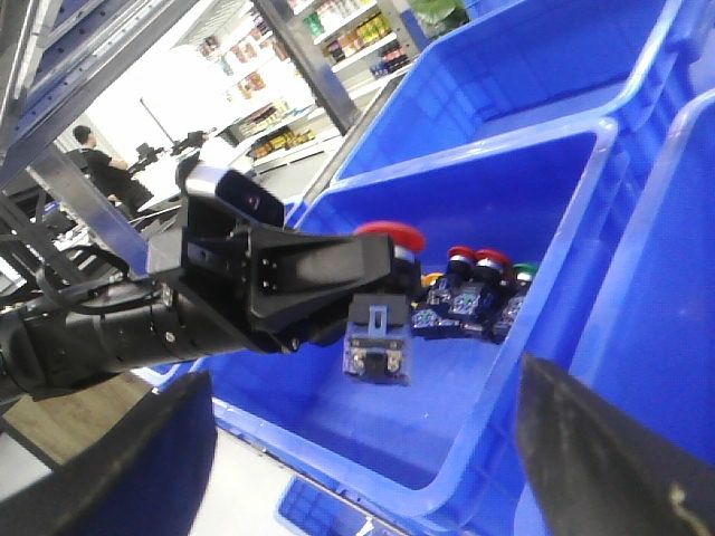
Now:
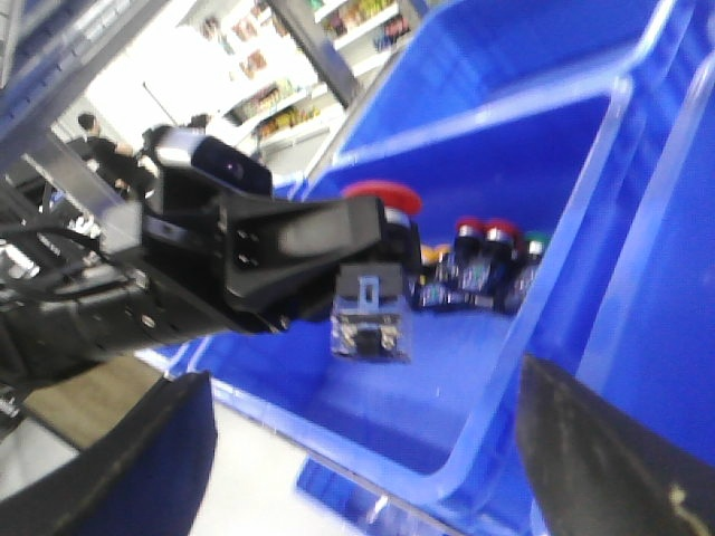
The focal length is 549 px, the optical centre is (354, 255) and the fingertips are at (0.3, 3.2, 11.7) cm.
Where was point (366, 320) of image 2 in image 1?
[374, 344]
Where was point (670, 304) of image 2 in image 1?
[648, 334]
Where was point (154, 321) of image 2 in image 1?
[175, 337]
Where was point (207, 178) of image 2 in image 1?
[227, 207]
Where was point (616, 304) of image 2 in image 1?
[597, 332]
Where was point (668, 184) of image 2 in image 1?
[648, 221]
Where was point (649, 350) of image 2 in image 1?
[627, 376]
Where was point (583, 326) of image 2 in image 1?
[566, 353]
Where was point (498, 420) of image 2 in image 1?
[486, 439]
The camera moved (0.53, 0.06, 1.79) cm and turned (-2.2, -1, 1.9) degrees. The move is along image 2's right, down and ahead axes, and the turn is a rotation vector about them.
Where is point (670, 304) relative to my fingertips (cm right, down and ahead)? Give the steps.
Match in image 1: (648, 334)
Lens distortion: small
Without the rotation = (648, 334) rotated by (2.2, 1, -1.9) degrees = (661, 303)
Parallax in x = 661 - 670 = -9 px, too small to triangulate
Estimated depth: about 29.1 cm
Right of the camera = (x - centre x) * depth / focal length = (670 - 354) * 29.1 / 549 = 16.7 cm
Down from the camera = (y - centre y) * depth / focal length = (304 - 255) * 29.1 / 549 = 2.6 cm
From the fingertips = (right, down, depth) - fingertips = (16.7, 2.6, 29.1) - (0.3, 3.2, 11.7) = (16.4, -0.6, 17.4) cm
Between the fingers? no
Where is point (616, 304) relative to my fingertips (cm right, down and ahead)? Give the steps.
Match in image 1: (597, 332)
Lens distortion: small
Without the rotation = (597, 332) rotated by (2.2, 1, -1.9) degrees = (610, 303)
Parallax in x = 610 - 616 = -6 px, too small to triangulate
Estimated depth: about 27.8 cm
Right of the camera: about 13.1 cm
Down from the camera: about 2.5 cm
From the fingertips = (right, down, depth) - fingertips = (13.1, 2.5, 27.8) - (0.3, 3.2, 11.7) = (12.8, -0.7, 16.1) cm
Between the fingers? no
